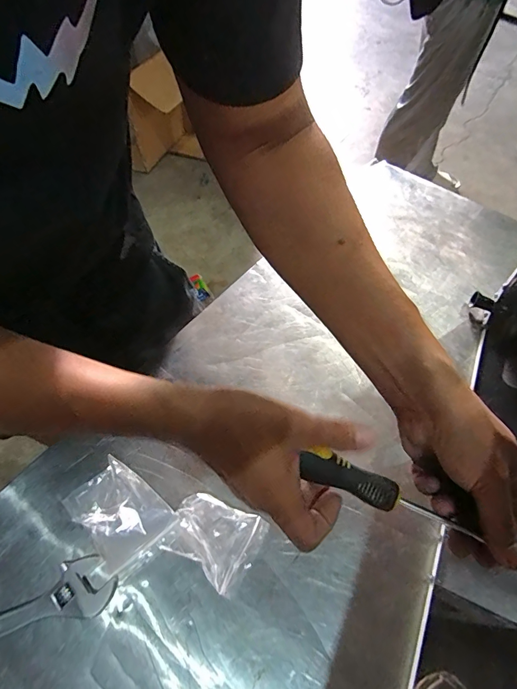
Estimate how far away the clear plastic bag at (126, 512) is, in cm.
40.6
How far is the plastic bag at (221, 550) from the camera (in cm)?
39.1
